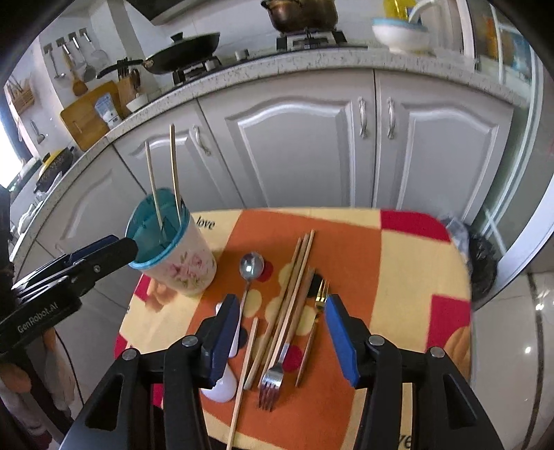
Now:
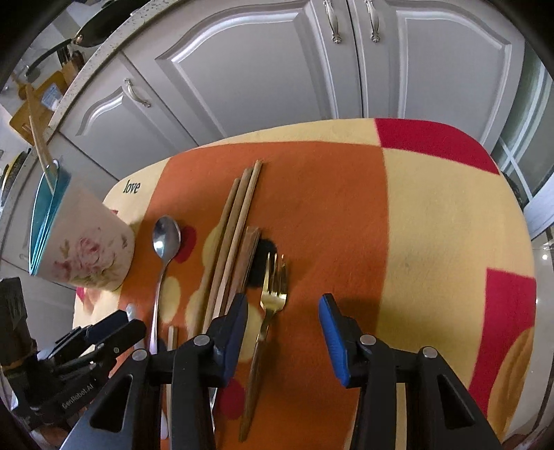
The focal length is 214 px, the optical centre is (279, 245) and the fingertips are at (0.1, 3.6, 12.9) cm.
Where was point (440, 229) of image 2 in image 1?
[408, 277]
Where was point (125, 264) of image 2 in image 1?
[210, 278]
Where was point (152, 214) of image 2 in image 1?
[232, 248]
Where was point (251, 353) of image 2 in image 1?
[309, 330]
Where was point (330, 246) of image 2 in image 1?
[349, 281]
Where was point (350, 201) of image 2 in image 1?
[361, 259]
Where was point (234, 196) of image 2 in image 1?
[299, 248]
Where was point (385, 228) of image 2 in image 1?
[377, 275]
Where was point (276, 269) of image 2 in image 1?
[324, 288]
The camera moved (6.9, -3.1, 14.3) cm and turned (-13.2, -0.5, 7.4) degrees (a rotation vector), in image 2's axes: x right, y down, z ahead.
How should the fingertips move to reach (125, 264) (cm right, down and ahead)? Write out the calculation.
Same point in image 1: (210, 278)
Lens distortion: too large to triangulate
Depth ≈ 19.6 cm
Right of the camera ≈ -17.4 cm
Down from the camera ≈ 2.1 cm
From the fingertips = (right, down, depth) - fingertips = (-17.4, 2.1, 19.6) - (0.1, 3.6, 12.9) = (-17.5, -1.5, 6.7) cm
Would closing now pinch that exact spot? no
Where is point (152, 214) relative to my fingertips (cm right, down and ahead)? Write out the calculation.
Same point in image 1: (232, 248)
Lens distortion: too large to triangulate
Depth ≈ 22.1 cm
Right of the camera ≈ -15.1 cm
Down from the camera ≈ -3.7 cm
From the fingertips = (right, down, depth) - fingertips = (-15.1, -3.7, 22.1) - (0.1, 3.6, 12.9) = (-15.2, -7.3, 9.2) cm
Would closing now pinch that exact spot? no
